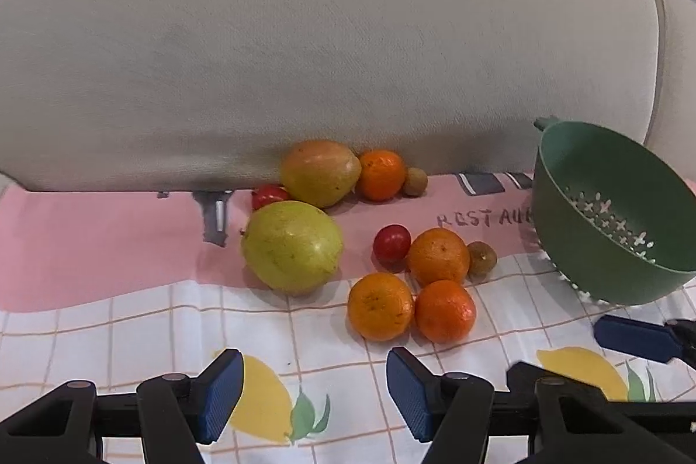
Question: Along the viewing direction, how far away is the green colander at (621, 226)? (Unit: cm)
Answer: 36.5 centimetres from the camera.

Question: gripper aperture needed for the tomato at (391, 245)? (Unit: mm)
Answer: It's about 28 millimetres across.

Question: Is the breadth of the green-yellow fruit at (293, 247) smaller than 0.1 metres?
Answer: Yes

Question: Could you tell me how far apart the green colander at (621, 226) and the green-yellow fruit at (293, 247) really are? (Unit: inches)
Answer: 13.5 inches

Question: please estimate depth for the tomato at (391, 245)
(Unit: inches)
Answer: That's 12.4 inches.

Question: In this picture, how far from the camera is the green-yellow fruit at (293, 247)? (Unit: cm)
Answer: Around 27.7 centimetres.

